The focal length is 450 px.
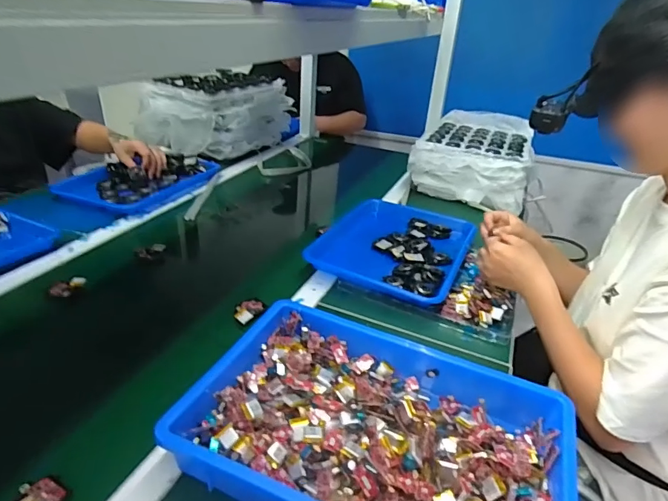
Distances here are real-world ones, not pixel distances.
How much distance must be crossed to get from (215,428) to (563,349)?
0.470m

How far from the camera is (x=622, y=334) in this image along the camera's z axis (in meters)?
0.580

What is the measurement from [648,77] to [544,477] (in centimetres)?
46.7

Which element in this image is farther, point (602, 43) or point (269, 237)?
point (269, 237)

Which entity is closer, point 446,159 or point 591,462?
point 591,462

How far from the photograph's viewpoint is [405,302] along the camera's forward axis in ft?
2.307

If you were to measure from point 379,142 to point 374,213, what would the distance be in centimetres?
127.2

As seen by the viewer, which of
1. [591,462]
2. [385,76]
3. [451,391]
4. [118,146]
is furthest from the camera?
[385,76]

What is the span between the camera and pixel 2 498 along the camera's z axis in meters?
0.400

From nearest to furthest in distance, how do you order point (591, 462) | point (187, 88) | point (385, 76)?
point (591, 462), point (187, 88), point (385, 76)

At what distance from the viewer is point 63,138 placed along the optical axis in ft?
3.970

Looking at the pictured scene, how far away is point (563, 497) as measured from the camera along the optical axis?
0.393m

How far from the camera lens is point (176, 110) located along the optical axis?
3.844ft

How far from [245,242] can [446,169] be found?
108.7cm

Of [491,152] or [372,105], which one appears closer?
[491,152]

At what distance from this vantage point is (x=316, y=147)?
6.121ft

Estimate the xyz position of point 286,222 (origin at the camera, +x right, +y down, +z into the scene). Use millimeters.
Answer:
(-215, -125, 2018)

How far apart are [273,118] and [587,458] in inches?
44.04

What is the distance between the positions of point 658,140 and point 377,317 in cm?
44.0

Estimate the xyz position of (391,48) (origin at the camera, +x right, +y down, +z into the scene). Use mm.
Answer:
(226, -798, 1764)

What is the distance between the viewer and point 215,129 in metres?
1.173

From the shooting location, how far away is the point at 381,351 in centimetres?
57.2

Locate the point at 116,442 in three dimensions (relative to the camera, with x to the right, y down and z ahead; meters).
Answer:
(-0.258, 0.228, 0.529)
